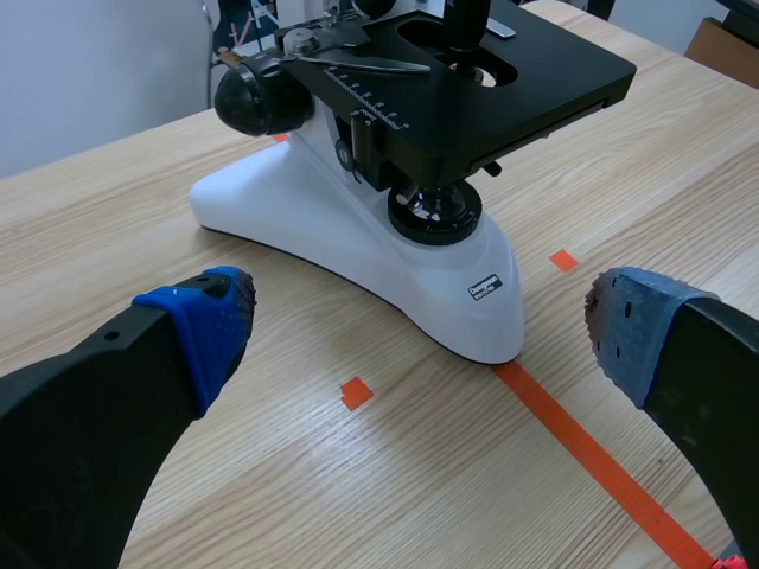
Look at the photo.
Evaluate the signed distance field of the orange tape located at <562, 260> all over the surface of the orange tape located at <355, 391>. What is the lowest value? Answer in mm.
197
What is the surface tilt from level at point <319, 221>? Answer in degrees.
36
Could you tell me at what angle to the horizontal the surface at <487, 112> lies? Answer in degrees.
2
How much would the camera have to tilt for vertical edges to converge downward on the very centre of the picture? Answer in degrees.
38
